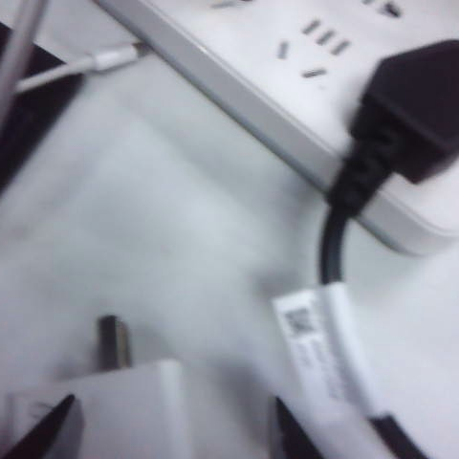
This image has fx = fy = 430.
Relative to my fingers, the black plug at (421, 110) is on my right.
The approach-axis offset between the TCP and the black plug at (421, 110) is 4.8 cm.
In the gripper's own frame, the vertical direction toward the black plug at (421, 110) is up.
